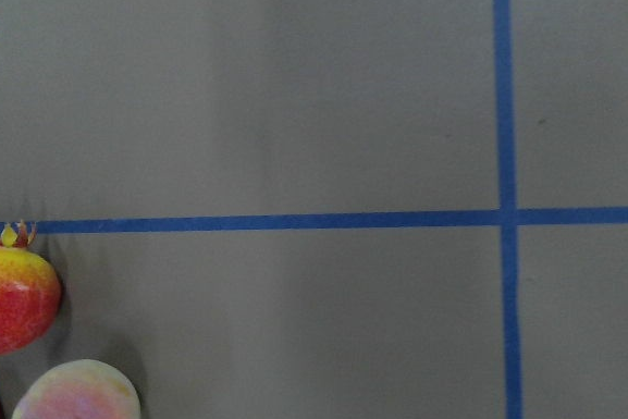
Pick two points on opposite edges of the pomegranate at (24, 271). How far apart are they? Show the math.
Actual size ≈ 9.4 cm
Opposite edges: (24, 223), (24, 345)
Apparent size = 345 - 223 = 122 px
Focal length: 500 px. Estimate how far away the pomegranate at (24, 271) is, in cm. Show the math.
Distance from the camera = focal length * actual size / apparent size = 500 * 9.4 / 122 = 38.5 cm
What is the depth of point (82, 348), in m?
0.391
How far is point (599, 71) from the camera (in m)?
0.294
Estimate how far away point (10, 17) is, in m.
0.389
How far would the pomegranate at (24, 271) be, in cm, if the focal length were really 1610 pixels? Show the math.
Distance from the camera = focal length * actual size / apparent size = 1610 * 9.4 / 122 = 124.0 cm
